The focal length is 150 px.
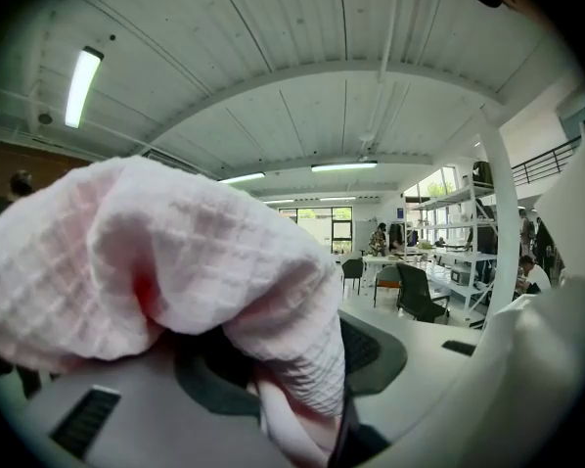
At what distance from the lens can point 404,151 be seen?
240.2 centimetres

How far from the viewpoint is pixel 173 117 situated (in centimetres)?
142.6

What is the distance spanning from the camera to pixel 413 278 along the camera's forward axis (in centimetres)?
140.8

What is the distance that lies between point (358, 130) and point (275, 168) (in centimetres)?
195.6

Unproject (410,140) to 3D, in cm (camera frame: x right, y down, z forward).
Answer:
(217.8, -170.5, 202.5)

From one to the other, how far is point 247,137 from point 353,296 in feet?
12.857

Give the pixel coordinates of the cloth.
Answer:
(172, 247)

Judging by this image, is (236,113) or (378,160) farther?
(378,160)

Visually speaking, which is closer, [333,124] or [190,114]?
[190,114]

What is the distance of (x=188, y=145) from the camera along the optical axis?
2.203 m

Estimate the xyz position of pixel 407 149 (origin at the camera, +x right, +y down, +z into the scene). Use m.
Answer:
(2.344, -1.706, 2.320)

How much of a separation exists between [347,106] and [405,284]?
7.994ft

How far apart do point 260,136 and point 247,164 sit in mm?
1202

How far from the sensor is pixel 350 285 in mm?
3804

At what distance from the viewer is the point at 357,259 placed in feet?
9.945

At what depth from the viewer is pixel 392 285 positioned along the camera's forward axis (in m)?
2.341

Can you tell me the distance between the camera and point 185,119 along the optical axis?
1.365 m

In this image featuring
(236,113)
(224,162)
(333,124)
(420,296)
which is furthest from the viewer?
(224,162)
